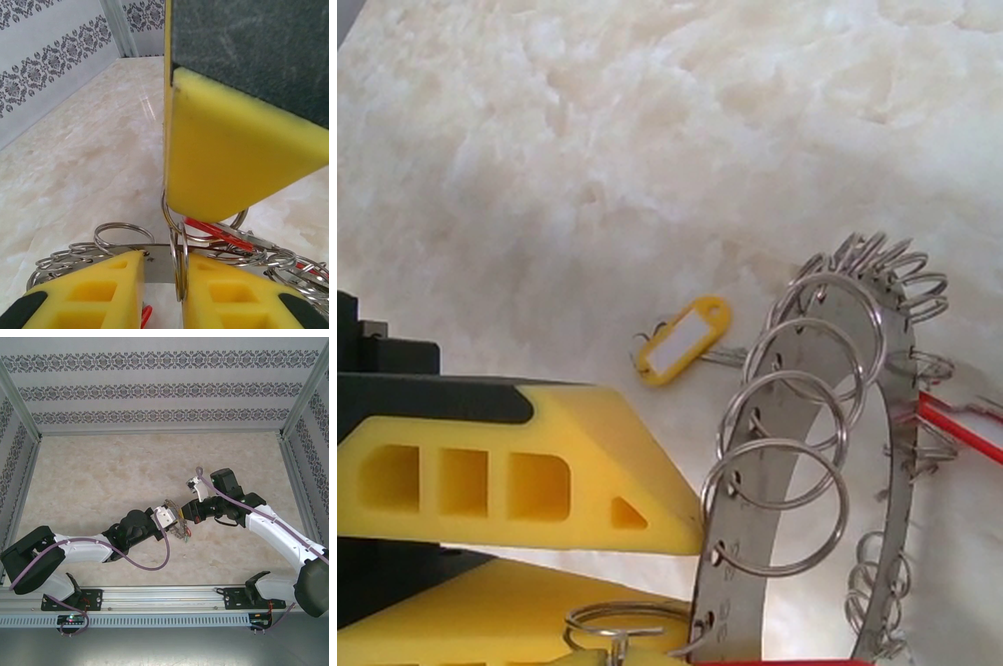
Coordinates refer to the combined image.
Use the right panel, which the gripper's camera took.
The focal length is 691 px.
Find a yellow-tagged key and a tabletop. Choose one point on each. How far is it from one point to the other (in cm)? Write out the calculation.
Yellow-tagged key: pixel (681, 336), depth ≈ 29.8 cm
Tabletop: pixel (577, 141), depth ≈ 37.4 cm
Offset across the image ≈ 12.7 cm
Depth offset = 37.4 - 29.8 = 7.6 cm
Straight-line distance = √(offset across the image² + depth offset²) = √(12.7² + 7.6²) = 14.8 cm
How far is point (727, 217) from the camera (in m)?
0.304
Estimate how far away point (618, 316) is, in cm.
32.6
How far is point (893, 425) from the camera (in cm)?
22.9
